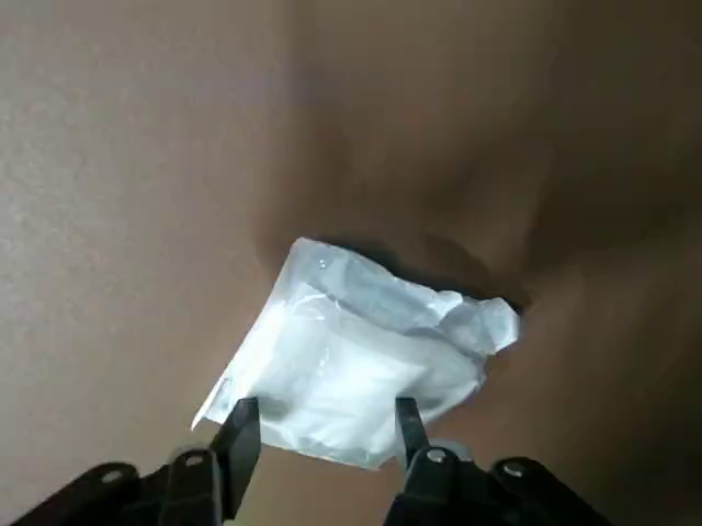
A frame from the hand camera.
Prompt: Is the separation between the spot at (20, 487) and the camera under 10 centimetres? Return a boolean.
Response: False

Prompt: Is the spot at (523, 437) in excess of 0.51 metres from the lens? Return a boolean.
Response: False

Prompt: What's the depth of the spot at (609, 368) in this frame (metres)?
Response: 0.201 metres.

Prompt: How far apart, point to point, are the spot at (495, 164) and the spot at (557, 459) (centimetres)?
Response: 20.6 centimetres.

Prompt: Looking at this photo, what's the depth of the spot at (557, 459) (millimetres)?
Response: 250 millimetres.

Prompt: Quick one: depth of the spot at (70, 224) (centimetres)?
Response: 12.2 centimetres.

